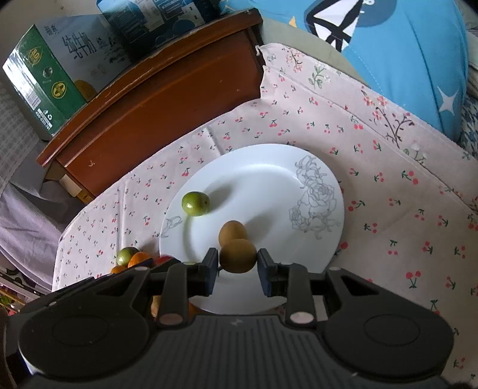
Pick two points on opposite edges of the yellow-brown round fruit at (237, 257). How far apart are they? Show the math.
True size ~ 2.2 cm
Edge pixels: (237, 238), (237, 273)
Size in the image = 273 - 238 = 35 px
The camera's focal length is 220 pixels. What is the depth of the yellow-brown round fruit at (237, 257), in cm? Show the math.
Depth = focal length * true size / size in the image = 220 * 2.2 / 35 = 13.8 cm
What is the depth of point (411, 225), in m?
0.153
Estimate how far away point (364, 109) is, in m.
0.176
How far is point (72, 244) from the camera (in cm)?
36.8
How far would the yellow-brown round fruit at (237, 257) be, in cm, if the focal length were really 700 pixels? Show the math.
Depth = focal length * true size / size in the image = 700 * 2.2 / 35 = 44.0 cm
